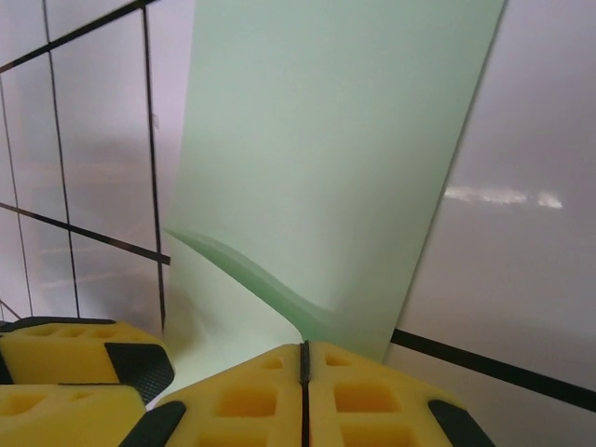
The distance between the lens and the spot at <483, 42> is 7.0 cm.
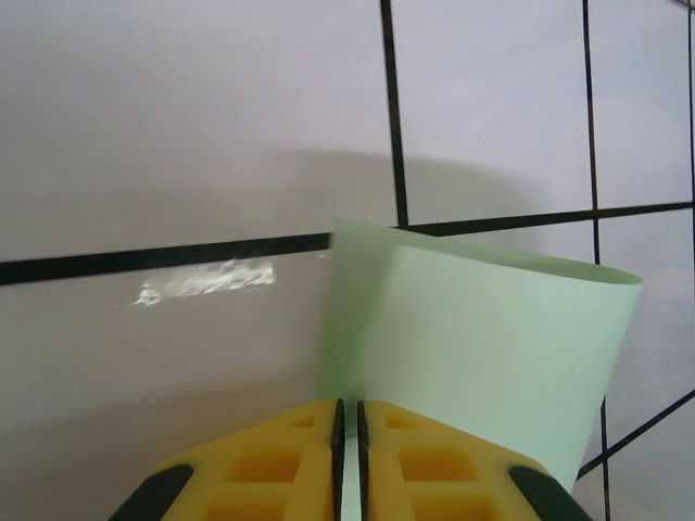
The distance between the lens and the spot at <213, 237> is 8.9 cm.
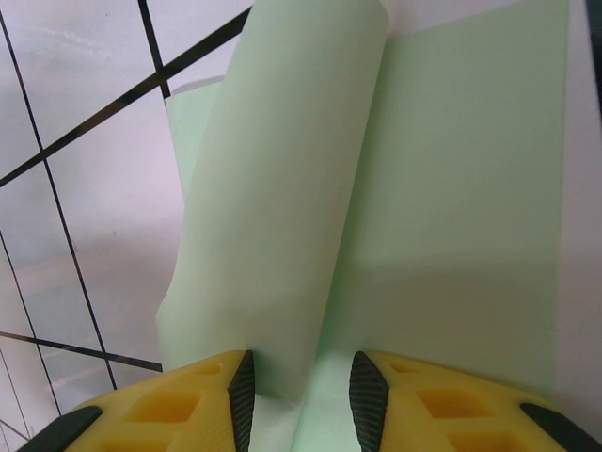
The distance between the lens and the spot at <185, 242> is 12.0 cm.
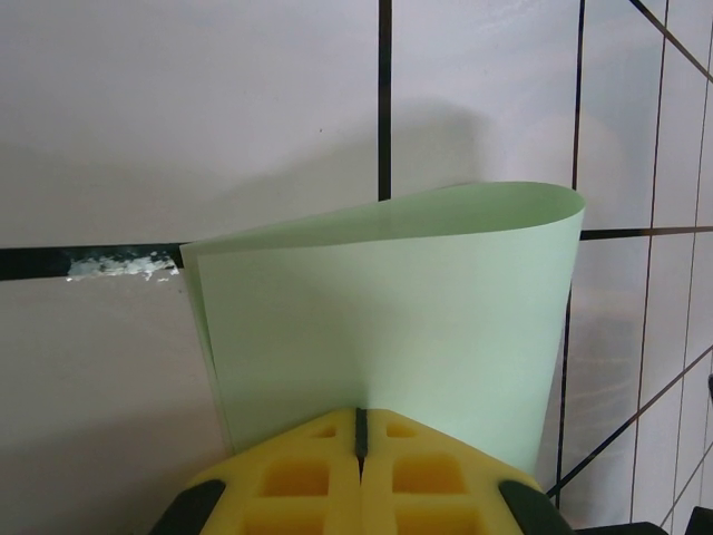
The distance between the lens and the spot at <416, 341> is 9.1 cm.
